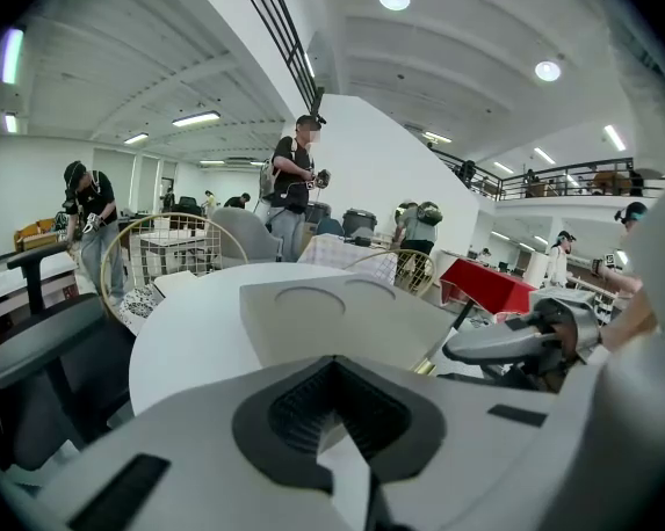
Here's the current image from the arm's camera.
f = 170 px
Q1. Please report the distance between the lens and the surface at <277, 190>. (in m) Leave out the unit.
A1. 1.30

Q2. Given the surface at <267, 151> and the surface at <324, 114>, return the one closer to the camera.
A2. surface at <324, 114>

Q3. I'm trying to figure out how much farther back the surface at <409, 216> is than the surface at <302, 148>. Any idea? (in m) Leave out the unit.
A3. 1.27

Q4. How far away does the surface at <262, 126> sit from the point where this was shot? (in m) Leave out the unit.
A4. 3.00

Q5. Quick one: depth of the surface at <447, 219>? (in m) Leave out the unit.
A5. 3.33

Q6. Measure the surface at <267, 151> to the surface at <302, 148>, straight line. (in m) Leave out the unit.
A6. 4.35

